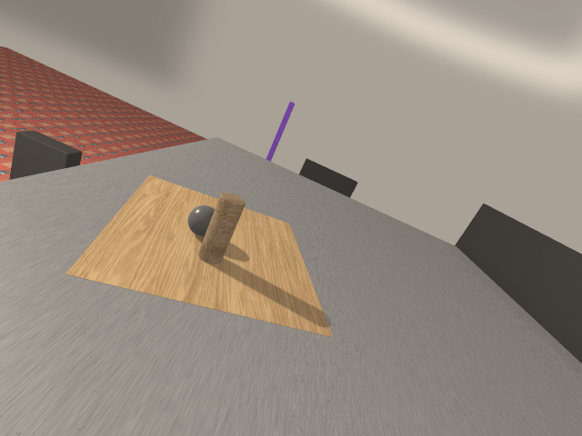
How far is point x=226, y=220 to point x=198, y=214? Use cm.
6.9 centimeters.
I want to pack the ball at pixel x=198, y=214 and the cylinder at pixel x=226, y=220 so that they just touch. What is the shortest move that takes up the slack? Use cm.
2.0 centimeters.
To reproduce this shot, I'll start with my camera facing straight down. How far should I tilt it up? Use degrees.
72 degrees.
